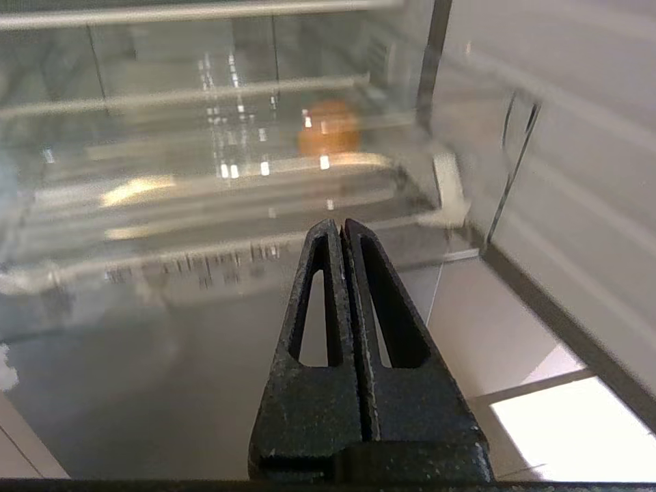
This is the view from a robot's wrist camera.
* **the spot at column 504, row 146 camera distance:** 15 in.
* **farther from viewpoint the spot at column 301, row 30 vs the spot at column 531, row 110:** The spot at column 301, row 30.
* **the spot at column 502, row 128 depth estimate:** 15 in.
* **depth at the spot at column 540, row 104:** 13 in.
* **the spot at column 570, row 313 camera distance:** 14 in.
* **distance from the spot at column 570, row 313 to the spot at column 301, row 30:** 17 in.
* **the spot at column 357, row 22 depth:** 21 in.
